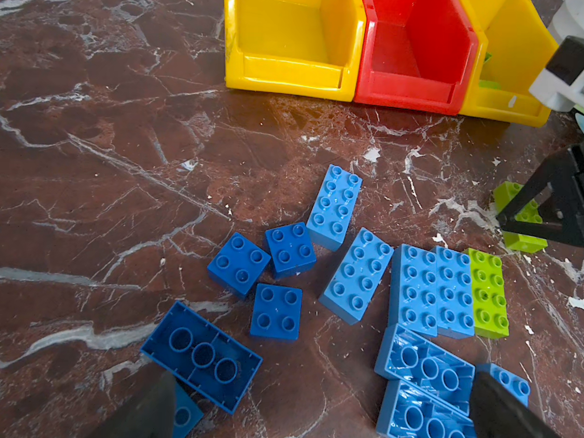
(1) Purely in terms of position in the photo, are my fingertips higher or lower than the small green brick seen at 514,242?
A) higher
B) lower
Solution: B
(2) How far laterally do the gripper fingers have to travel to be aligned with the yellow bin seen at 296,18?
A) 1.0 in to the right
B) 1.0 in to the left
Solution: B
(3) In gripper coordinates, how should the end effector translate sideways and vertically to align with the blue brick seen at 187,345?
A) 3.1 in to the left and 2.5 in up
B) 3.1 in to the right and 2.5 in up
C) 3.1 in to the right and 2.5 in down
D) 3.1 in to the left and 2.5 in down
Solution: D
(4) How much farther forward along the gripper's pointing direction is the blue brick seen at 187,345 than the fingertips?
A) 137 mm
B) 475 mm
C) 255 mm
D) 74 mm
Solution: D
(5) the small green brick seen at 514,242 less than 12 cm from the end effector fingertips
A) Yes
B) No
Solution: B
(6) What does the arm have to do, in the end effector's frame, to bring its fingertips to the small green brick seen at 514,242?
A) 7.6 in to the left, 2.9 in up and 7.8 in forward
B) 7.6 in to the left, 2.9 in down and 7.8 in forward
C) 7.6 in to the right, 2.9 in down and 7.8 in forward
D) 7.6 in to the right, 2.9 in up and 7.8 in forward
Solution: C
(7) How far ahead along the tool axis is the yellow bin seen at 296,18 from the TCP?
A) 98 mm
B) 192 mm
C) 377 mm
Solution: C
